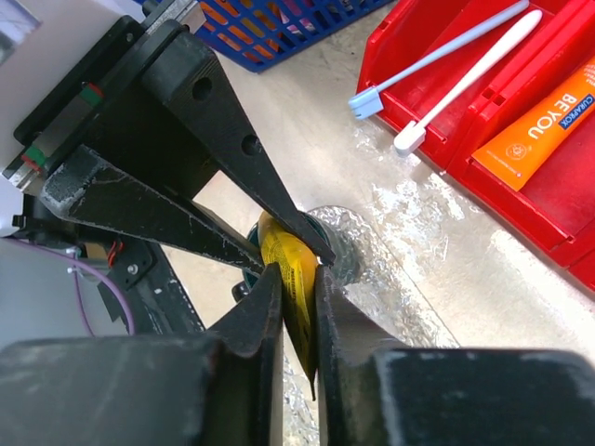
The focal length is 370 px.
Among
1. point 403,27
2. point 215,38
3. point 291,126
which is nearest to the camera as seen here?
point 403,27

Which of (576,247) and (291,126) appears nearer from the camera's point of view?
(576,247)

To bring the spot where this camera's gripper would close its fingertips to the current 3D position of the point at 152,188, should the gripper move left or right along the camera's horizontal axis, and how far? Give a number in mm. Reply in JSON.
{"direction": "left", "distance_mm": 50}

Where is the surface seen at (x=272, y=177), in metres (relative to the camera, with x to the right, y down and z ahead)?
(-0.013, -0.021, 0.149)

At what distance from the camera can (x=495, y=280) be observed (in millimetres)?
322

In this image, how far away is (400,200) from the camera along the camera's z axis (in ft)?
1.209

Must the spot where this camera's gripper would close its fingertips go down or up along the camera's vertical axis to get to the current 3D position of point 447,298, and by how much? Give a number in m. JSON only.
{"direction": "down", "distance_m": 0.047}

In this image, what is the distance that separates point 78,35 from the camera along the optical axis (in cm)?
9.9

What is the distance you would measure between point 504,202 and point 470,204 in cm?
4.7

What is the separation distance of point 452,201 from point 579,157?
10.6 cm

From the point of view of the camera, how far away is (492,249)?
0.326 meters

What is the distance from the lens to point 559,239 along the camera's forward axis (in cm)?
26.9

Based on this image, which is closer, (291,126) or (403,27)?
(403,27)

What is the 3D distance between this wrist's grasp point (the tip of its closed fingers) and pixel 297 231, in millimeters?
21

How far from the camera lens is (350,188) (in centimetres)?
39.4

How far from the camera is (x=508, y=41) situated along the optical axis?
1.057 feet

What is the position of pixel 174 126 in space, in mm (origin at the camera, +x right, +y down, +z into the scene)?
(-49, -38, 137)

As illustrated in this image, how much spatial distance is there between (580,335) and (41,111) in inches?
14.61

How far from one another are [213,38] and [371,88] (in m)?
0.178

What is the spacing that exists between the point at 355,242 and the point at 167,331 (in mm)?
276

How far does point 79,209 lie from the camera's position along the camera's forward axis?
0.347ft

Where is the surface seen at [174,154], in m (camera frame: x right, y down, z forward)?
(-0.054, -0.030, 0.150)

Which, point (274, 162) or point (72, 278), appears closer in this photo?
point (274, 162)

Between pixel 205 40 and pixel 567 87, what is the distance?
1.108 ft

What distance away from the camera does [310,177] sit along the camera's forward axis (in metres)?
0.417

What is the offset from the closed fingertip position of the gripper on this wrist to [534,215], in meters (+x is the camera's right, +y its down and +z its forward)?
(0.177, -0.028, 0.128)

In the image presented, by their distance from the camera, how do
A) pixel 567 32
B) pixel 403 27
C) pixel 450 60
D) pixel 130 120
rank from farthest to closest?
pixel 450 60 → pixel 403 27 → pixel 567 32 → pixel 130 120
